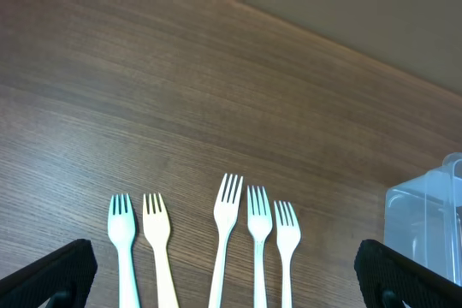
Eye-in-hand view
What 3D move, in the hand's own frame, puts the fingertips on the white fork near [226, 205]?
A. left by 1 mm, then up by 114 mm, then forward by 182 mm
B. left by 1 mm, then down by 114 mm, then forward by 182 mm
B

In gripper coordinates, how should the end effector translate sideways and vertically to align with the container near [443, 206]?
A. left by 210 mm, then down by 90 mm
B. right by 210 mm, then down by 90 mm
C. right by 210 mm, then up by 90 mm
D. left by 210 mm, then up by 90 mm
B

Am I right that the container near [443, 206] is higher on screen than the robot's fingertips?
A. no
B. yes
B

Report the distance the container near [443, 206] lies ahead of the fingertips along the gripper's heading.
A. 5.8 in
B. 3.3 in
A

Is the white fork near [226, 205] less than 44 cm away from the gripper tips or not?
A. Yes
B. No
A

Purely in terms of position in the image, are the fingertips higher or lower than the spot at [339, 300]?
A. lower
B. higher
B

